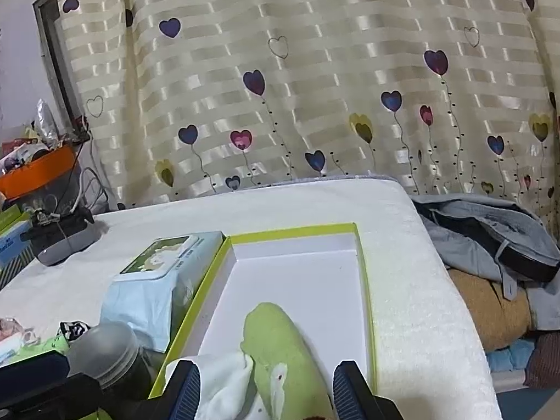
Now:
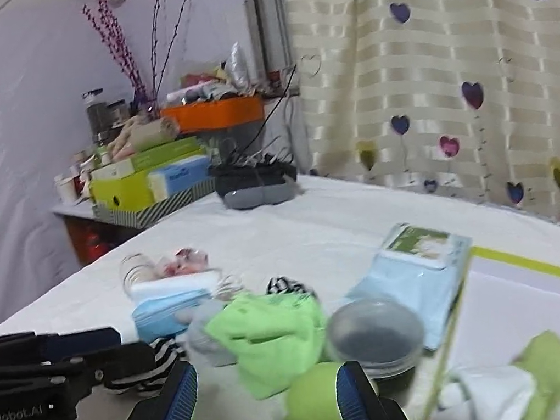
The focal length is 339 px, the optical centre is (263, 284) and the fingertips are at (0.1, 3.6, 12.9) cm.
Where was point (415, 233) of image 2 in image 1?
[158, 246]
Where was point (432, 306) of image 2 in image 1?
[157, 314]
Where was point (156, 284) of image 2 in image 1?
out of view
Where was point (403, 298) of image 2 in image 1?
[134, 314]
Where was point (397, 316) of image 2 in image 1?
[108, 334]
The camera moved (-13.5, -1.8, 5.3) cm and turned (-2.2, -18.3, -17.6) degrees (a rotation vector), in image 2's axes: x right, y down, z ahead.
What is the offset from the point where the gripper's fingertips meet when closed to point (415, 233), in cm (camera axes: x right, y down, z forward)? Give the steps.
In image 1: (158, 246)
Lens distortion: too large to triangulate
Depth ≈ 31.1 cm
Right of the camera ≈ 15.2 cm
Down from the camera ≈ -5.2 cm
From the fingertips = (right, down, depth) − fingertips = (15.2, -5.2, 31.1) − (0.1, 3.6, 12.9) = (15.1, -8.8, 18.2) cm
Between the fingers? no
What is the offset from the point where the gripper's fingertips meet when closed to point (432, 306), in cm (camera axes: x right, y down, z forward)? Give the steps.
In image 1: (157, 314)
Lens distortion: too large to triangulate
Depth ≈ 24.4 cm
Right of the camera ≈ 13.4 cm
Down from the camera ≈ 1.7 cm
From the fingertips = (right, down, depth) − fingertips = (13.4, 1.7, 24.4) − (0.1, 3.6, 12.9) = (13.3, -1.9, 11.5) cm
Between the fingers? no
